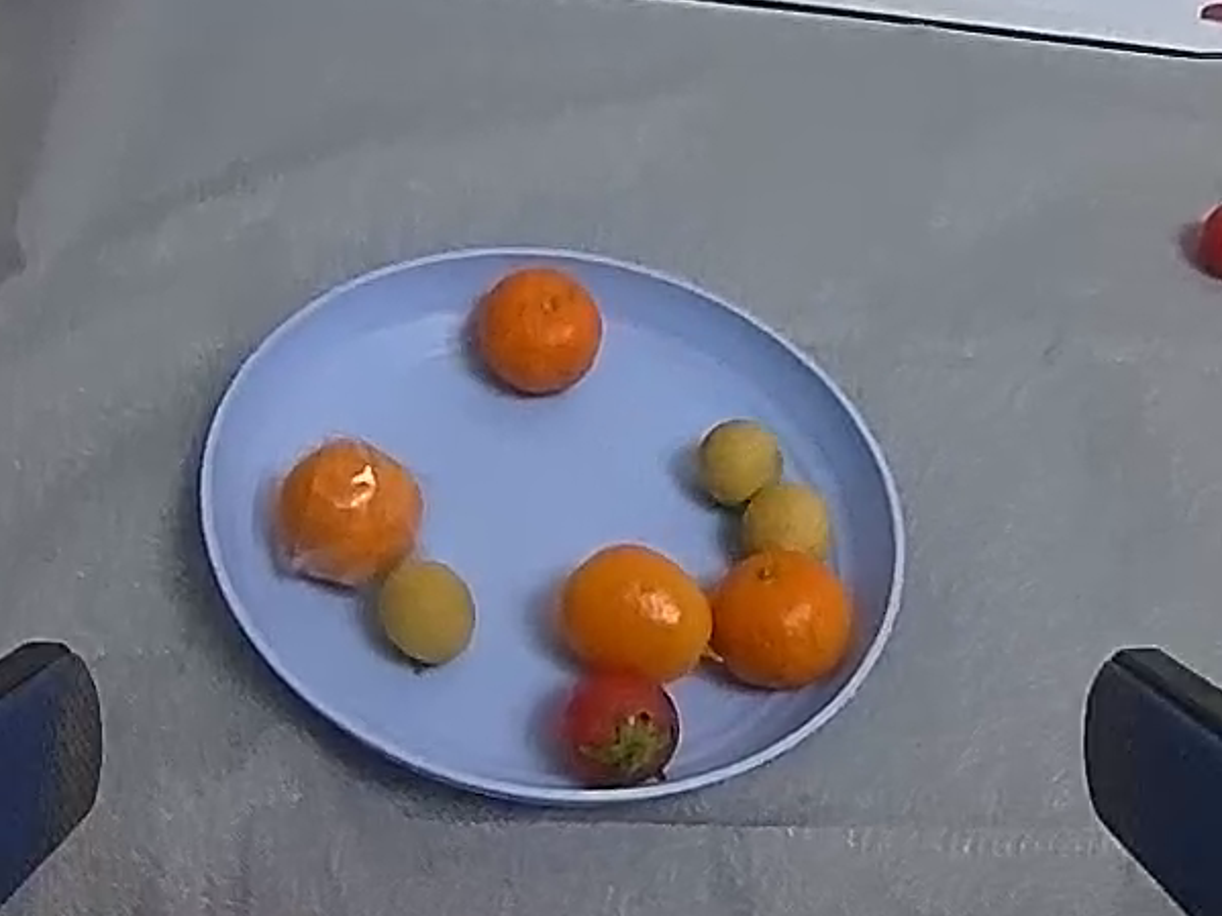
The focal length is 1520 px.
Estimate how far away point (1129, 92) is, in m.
0.653
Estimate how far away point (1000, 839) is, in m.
0.378
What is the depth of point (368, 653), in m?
0.392
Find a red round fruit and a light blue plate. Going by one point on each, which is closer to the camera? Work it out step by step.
Red round fruit: at (619, 731), depth ≈ 36.0 cm
Light blue plate: at (527, 482), depth ≈ 44.5 cm
Comparison: 36.0 < 44.5
Answer: red round fruit
